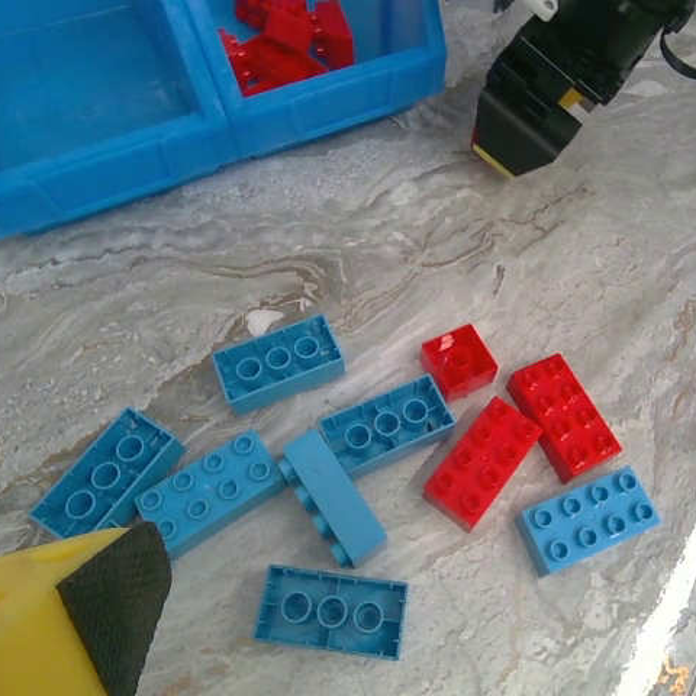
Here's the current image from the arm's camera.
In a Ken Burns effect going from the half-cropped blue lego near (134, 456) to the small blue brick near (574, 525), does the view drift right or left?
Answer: right
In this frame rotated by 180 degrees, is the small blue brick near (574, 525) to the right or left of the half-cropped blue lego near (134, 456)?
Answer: left
